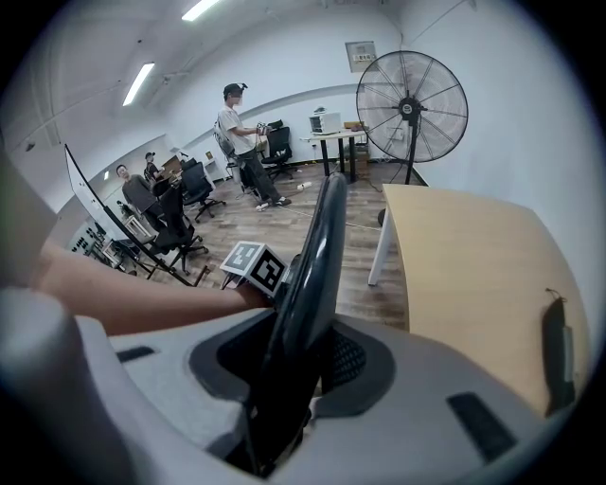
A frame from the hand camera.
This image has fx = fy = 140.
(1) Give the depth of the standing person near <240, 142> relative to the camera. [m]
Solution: I'd say 1.517 metres.
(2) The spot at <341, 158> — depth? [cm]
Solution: I'd estimate 227.7 centimetres.
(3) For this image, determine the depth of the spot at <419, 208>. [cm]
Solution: 38.9 centimetres.
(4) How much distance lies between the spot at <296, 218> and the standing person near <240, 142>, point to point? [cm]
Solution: 121.6 centimetres or so.
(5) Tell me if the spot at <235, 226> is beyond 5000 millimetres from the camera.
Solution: no
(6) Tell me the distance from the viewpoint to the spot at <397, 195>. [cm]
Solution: 46.5 centimetres, roughly.
